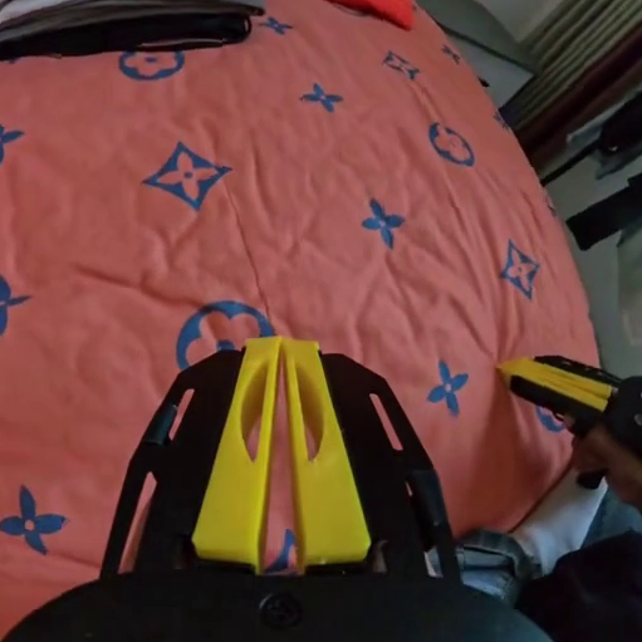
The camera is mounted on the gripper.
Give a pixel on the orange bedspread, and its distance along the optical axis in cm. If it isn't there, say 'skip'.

189,254, 23.3 centimetres

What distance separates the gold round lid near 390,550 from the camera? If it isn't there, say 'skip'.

skip

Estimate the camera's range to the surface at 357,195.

~30.2 centimetres

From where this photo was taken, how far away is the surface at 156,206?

~23.5 centimetres

